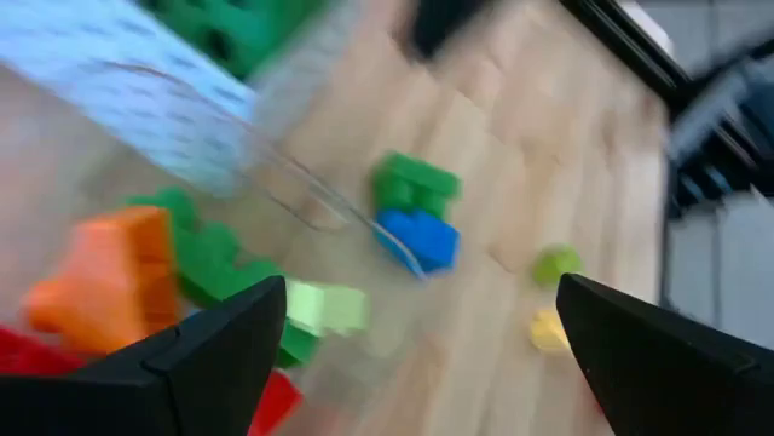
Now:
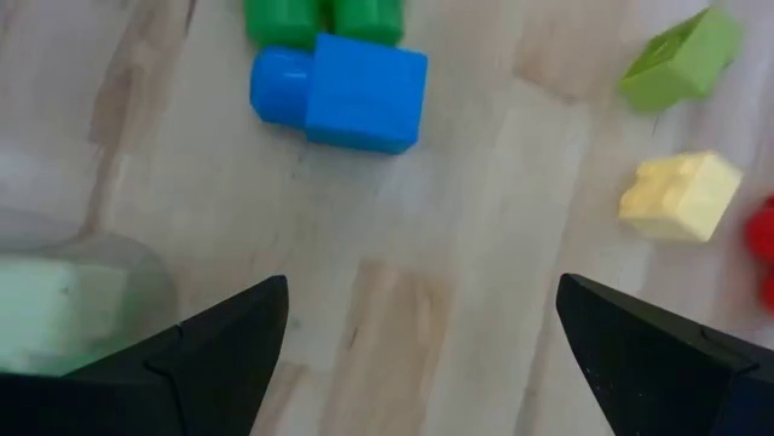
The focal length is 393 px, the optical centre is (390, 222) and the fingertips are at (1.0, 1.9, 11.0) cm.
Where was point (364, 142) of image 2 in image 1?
[429, 262]
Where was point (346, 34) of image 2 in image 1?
[427, 211]
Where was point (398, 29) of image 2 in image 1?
[443, 216]
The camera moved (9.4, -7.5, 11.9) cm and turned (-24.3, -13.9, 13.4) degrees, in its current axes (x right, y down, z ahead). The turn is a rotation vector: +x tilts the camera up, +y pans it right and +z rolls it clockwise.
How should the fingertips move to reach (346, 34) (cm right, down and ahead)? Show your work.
Match in image 1: (427, 211)
Lens distortion: small
Without the rotation = (427, 211) rotated by (24.3, 13.9, -13.4) degrees = (512, 3)
Shift in x = 512 - 346 = 166 px
Pixels from centre = 512 - 390 = 122 px
Depth = (focal length * move right - pixels from centre * move ahead) / shift = (393 * 9.4 - 122 * 11.9) / 166 = (3694.2 - 1451.8) / 166 = 2242.4 / 166 = 13.5 cm
Right of the camera = (x - centre x) * depth / focal length = (346 - 390) * 13.5 / 393 = -1.5 cm
Down from the camera = (y - centre y) * depth / focal length = (34 - 222) * 13.5 / 393 = -6.5 cm
From the fingertips = (right, down, depth) - fingertips = (-1.5, -6.5, 13.5) - (1.0, 1.9, 11.0) = (-2.5, -8.4, 2.5) cm
Between the fingers? no
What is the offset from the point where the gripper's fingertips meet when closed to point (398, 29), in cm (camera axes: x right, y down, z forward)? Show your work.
Match in image 1: (443, 216)
Lens distortion: small
Without the rotation = (443, 216) rotated by (24.3, 13.9, -13.4) degrees = (533, 3)
Shift in x = 533 - 398 = 135 px
Pixels from centre = 533 - 390 = 143 px
Depth = (focal length * move right - pixels from centre * move ahead) / shift = (393 * 9.4 - 143 * 11.9) / 135 = (3694.2 - 1701.7) / 135 = 1992.5 / 135 = 14.8 cm
Right of the camera = (x - centre x) * depth / focal length = (398 - 390) * 14.8 / 393 = 0.3 cm
Down from the camera = (y - centre y) * depth / focal length = (29 - 222) * 14.8 / 393 = -7.3 cm
From the fingertips = (right, down, depth) - fingertips = (0.3, -7.3, 14.8) - (1.0, 1.9, 11.0) = (-0.7, -9.2, 3.8) cm
Between the fingers? no
